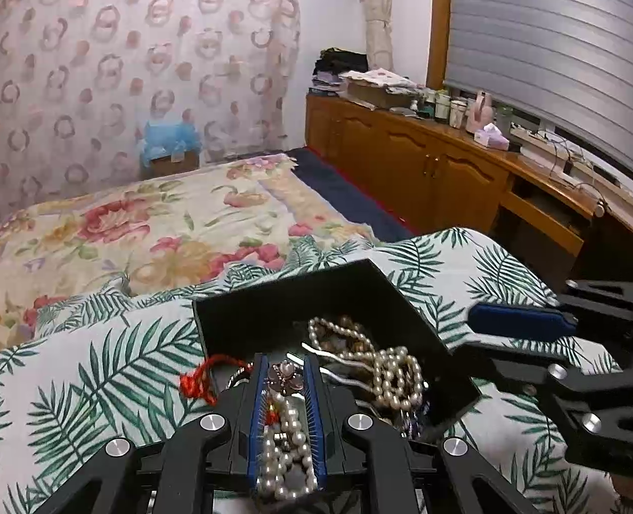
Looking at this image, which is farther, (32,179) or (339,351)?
(32,179)

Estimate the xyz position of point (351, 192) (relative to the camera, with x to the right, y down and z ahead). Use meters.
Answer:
(0.130, -0.240, 1.130)

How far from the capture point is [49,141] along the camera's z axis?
1.215 metres

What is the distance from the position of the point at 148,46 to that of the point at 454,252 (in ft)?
6.298

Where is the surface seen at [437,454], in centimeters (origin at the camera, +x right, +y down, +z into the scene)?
(3.3, 5.0, 6.5)

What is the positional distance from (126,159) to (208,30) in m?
0.955

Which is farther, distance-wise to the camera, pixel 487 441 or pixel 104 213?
pixel 104 213

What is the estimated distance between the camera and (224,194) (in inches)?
41.91

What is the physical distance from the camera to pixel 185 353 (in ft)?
0.671

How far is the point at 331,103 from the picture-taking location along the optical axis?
1.849 metres

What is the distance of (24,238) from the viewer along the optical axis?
2.323ft

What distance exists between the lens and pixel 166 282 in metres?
0.650

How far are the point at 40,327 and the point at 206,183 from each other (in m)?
0.809

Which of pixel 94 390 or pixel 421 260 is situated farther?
pixel 421 260

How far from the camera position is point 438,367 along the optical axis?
6.65 inches

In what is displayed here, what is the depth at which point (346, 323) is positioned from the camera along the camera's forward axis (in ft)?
0.748

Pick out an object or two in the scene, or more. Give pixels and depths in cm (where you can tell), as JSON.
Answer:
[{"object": "flower-shaped brooch", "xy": [284, 377]}, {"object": "palm-leaf cushion", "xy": [95, 371], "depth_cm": 17.6}, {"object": "wooden cabinet", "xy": [428, 165], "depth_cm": 138.2}, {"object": "red cord bracelet", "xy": [198, 381]}, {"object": "black open box", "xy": [287, 291], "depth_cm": 20.0}, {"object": "floral cover", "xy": [166, 225], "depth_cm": 87.0}]

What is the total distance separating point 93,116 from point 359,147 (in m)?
1.598
